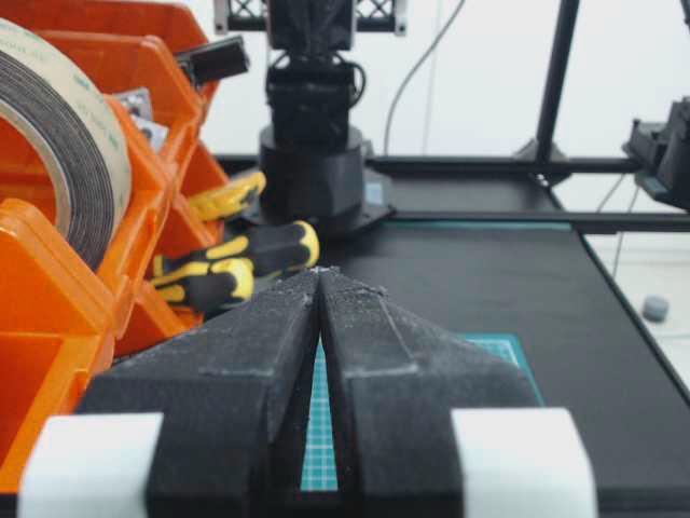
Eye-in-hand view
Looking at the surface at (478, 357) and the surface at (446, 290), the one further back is the surface at (446, 290).
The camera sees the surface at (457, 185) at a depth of 87.4 cm.
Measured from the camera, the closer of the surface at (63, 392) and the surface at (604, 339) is the surface at (63, 392).
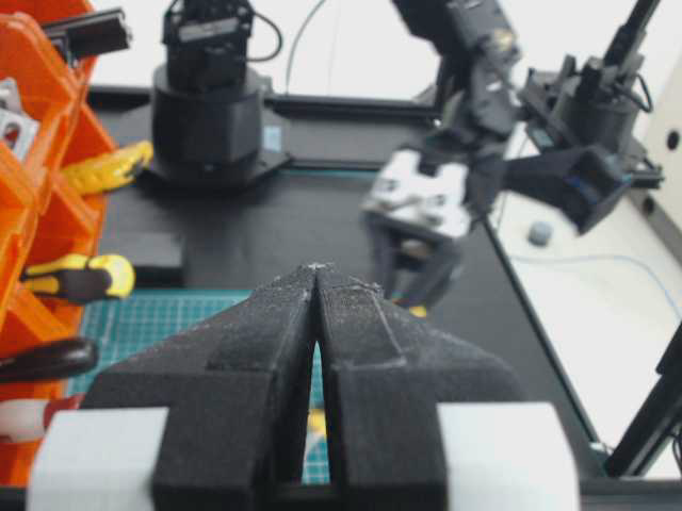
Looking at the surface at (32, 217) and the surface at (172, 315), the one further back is the surface at (172, 315).
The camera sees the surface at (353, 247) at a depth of 67.4 cm.
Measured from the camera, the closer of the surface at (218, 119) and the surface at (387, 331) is the surface at (387, 331).
